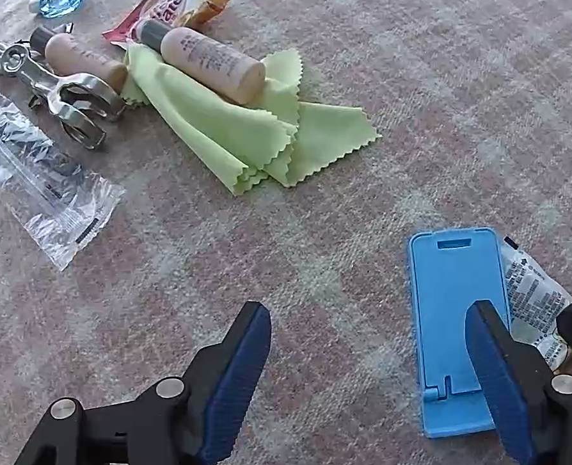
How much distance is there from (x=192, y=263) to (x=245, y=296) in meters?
0.03

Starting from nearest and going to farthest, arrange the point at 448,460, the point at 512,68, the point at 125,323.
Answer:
1. the point at 448,460
2. the point at 125,323
3. the point at 512,68

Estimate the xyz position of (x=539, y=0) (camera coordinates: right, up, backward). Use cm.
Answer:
(16.9, 16.2, -19.6)

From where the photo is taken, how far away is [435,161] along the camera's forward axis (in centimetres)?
16.6

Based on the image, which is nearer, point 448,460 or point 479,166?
point 448,460

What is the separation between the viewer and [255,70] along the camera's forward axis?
16.5cm

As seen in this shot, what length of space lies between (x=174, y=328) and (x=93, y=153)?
0.10m

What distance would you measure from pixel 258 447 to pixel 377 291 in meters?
0.08

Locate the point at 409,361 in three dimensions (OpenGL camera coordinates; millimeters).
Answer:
(46, -51, -142)

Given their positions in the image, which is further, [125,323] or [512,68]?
[512,68]

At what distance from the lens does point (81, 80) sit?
6.60 inches

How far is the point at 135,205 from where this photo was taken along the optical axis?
0.17 meters

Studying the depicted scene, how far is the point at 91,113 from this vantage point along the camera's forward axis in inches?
6.98

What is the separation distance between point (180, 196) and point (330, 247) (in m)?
0.07

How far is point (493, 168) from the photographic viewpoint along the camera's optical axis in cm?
16.3

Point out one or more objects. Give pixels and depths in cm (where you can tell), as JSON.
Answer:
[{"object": "clear bag", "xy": [31, 168]}, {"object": "green cloth", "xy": [249, 129], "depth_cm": 16.0}, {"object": "metal clip", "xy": [63, 91], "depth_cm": 17.0}, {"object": "red packet", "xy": [166, 8], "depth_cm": 19.4}]

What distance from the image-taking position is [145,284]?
6.34 inches

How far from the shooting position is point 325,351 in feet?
0.48
